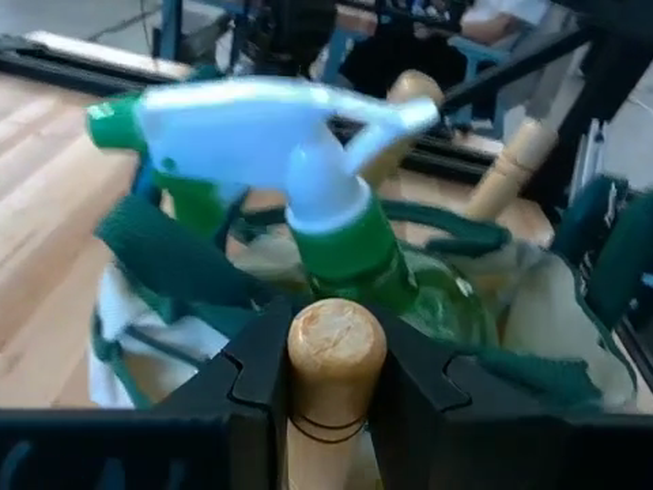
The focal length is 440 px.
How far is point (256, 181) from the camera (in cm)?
13.8
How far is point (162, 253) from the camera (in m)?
0.133
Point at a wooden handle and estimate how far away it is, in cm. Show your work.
Location: (527, 150)
Edges: (494, 161), (524, 184)
Apparent size = √((524 − 494)² + (184 − 161)²) = 38 px
Real size ≈ 1.9 cm
Distance from the camera = focal length × real size / apparent size = 440 × 1.9 / 38 = 22.0 cm
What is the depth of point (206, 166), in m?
0.135
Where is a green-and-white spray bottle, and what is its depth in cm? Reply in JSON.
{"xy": [233, 129], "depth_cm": 12.8}
